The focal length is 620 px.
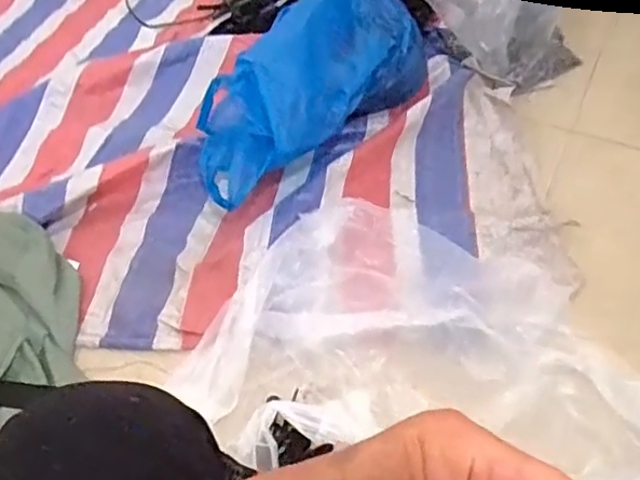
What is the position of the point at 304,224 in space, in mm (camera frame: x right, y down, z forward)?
(-21, -21, 862)

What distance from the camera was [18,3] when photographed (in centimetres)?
143.8

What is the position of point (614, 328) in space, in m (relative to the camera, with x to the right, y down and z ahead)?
(0.435, 0.131, 0.917)

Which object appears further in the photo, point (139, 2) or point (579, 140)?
point (139, 2)

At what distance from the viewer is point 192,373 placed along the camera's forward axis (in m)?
0.771

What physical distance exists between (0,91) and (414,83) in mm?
843

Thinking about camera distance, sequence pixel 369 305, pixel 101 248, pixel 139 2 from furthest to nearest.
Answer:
pixel 139 2, pixel 101 248, pixel 369 305

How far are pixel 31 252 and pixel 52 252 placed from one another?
0.031m

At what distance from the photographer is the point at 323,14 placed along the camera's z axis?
105.6 centimetres

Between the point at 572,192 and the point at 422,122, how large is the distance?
27.0 cm

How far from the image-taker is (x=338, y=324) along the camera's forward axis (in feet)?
2.672

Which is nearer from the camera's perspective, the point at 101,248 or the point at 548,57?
the point at 101,248

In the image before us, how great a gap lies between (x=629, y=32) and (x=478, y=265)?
760mm

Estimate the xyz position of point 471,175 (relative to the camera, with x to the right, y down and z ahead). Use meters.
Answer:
(0.252, -0.108, 1.034)

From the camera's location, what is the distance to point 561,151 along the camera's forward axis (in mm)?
1058

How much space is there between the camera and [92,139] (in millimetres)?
1110

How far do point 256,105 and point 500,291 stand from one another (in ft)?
1.502

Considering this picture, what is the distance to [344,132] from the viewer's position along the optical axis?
1.050 metres

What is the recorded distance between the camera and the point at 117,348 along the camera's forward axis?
865 mm

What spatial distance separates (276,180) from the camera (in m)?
1.052

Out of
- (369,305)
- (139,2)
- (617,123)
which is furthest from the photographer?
(139,2)

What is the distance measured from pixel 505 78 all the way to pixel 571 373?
23.35 inches
